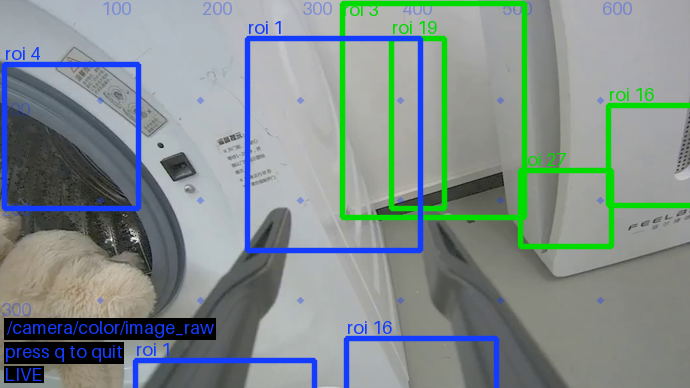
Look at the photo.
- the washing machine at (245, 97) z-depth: 23.1 cm
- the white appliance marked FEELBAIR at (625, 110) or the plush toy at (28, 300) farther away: the white appliance marked FEELBAIR
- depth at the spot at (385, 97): 75.1 cm
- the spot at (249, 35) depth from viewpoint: 24.1 cm
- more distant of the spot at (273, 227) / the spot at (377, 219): the spot at (377, 219)
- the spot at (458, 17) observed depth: 66.1 cm
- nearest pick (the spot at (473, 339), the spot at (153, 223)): the spot at (473, 339)
